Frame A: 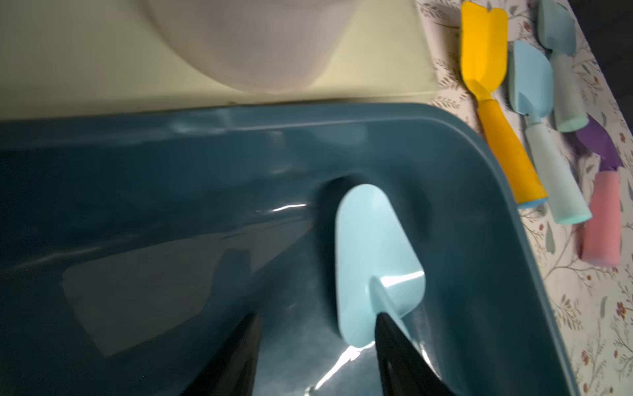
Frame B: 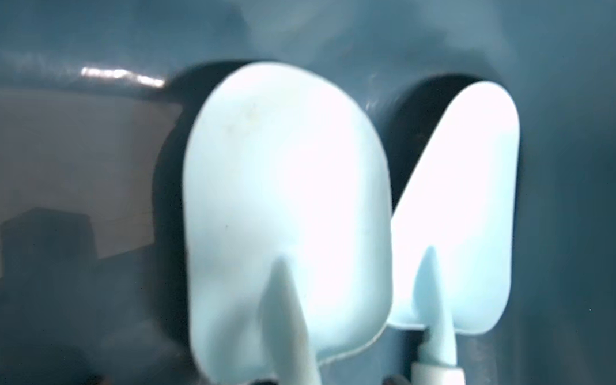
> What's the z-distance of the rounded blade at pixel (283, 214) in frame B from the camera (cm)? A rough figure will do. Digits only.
12
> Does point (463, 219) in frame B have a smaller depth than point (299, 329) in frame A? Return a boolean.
False
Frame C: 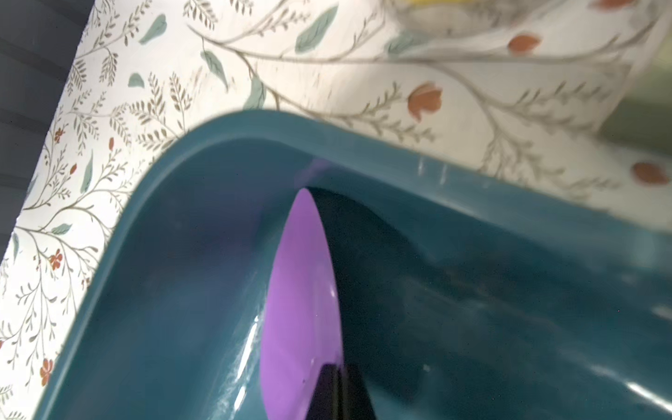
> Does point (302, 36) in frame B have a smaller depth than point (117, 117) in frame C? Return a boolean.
True
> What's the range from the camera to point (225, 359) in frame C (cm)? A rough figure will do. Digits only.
15
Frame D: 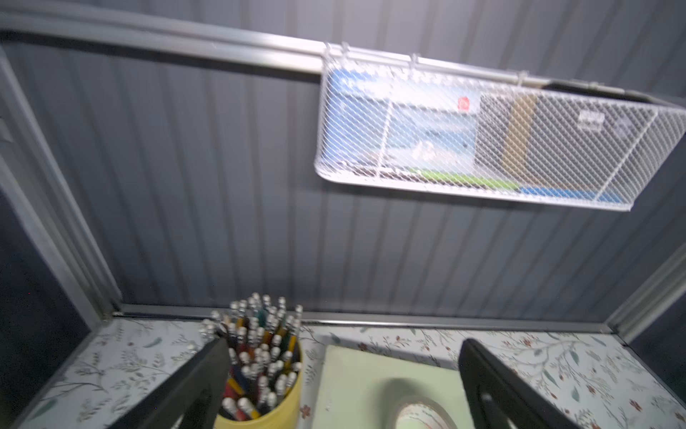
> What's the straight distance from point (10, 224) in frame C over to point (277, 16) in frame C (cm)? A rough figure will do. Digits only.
33
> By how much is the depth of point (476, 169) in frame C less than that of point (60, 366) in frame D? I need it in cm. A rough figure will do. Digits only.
31
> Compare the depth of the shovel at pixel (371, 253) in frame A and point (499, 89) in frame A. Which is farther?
point (499, 89) in frame A
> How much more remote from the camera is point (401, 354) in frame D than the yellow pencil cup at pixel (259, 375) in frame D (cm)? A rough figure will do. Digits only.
23
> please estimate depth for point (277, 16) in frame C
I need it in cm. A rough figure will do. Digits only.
18
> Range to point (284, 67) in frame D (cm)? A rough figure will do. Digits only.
30
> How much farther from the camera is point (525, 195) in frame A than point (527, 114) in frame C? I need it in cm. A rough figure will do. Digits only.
8
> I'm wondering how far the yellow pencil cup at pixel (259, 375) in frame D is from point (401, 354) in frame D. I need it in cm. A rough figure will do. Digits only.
32
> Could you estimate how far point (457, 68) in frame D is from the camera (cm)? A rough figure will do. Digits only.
31
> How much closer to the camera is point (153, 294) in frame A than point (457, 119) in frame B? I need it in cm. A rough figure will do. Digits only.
4
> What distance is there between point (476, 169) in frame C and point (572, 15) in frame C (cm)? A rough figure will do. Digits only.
6
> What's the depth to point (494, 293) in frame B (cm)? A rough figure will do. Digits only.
18
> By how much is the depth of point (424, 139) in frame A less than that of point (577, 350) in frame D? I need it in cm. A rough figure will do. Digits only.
42
